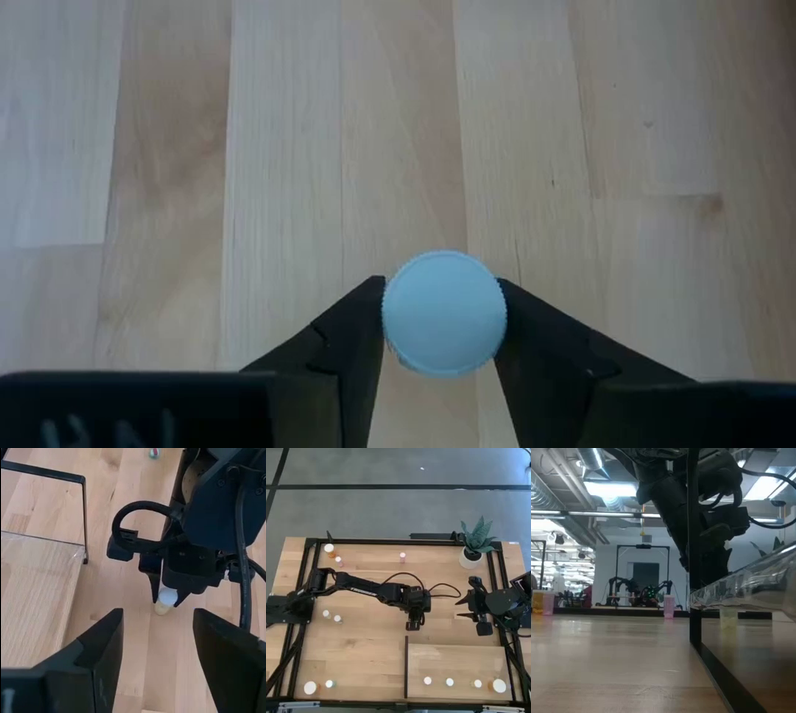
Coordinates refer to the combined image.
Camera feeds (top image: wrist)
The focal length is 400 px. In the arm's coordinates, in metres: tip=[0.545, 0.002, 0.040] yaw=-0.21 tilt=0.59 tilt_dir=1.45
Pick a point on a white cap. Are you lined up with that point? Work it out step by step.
White cap: at (443, 310)
Going straight down, the gripper lands at: (439, 298)
Offset right in the image ≈ 0.001 m
Offset up in the image ≈ -0.003 m
Image right, in the arm's axes = (cos(yaw), sin(yaw)) = (cos(-0.21), sin(-0.21)) = (0.978, -0.208)
Image up, in the arm's axes = (-sin(yaw), cos(yaw)) = (0.208, 0.978)
Move = offset right * image right + offset up * image up = 0.001 * (0.978, -0.208) + (-0.003) * (0.208, 0.978) = (0.000, -0.003) m
New position = tip + move = (0.545, 0.002) + (0.000, -0.003) = (0.545, -0.001) m
Distance to move = sqrt(0.000^2 + (-0.003)^2) = 0.003 m
Lined up (within 0.02 m)? 0.003 < 0.02, so yes
